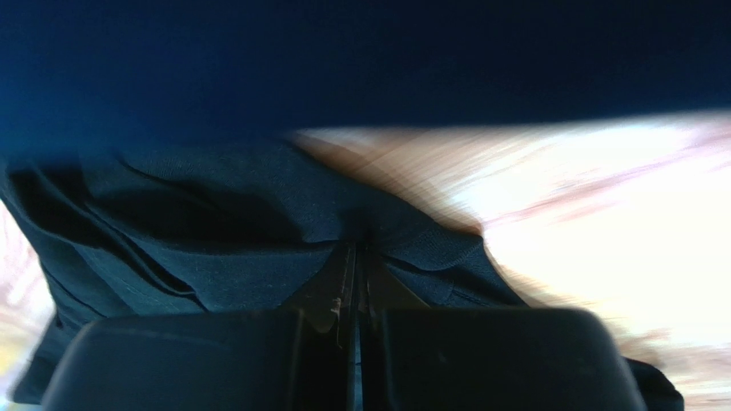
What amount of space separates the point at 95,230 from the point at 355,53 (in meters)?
0.155

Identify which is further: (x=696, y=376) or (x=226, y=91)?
(x=696, y=376)

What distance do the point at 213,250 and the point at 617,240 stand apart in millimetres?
157

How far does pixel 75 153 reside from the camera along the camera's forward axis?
0.144 meters

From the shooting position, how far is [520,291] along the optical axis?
157mm

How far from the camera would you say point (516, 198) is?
0.122 metres

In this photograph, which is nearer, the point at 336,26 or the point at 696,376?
the point at 336,26

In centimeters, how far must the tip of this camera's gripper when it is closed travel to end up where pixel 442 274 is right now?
3.6

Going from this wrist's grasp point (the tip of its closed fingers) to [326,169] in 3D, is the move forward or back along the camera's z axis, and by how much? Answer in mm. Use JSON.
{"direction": "back", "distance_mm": 23}

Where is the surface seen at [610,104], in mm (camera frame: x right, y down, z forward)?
(65, -26, 95)

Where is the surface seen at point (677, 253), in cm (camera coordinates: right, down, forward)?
(11.0, 1.7, 12.6)

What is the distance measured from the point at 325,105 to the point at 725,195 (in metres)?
0.121

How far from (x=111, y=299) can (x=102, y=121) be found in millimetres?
129

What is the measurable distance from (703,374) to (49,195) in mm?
320

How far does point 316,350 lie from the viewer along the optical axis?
4.5cm

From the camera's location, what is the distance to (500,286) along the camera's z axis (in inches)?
5.95

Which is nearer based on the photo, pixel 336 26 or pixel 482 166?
pixel 336 26

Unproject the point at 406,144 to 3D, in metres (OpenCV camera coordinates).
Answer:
(0.014, -0.019, 0.115)

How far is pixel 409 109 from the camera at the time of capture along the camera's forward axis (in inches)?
4.19

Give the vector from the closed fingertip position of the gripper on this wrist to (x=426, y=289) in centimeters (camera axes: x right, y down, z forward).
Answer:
(2.9, 1.9, 0.7)

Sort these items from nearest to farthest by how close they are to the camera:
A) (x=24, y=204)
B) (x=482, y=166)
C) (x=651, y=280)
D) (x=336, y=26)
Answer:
1. (x=336, y=26)
2. (x=482, y=166)
3. (x=651, y=280)
4. (x=24, y=204)

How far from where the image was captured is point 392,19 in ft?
0.296

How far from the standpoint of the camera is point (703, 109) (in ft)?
0.301

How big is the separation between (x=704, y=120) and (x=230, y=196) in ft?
0.492

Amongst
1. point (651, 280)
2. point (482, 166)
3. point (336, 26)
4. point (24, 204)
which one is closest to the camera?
point (336, 26)

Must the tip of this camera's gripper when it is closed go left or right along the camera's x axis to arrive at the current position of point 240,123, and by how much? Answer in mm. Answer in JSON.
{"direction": "left", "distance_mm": 39}

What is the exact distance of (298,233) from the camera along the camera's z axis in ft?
0.496
